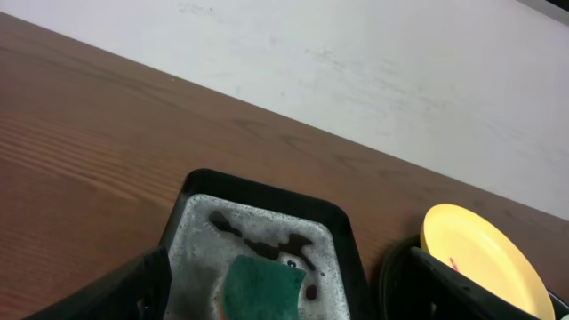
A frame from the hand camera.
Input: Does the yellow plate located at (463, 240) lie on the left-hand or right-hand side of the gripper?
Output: Right
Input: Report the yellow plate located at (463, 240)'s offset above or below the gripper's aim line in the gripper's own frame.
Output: Down: 8.6 inches
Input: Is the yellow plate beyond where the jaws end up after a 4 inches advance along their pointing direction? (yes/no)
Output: Yes
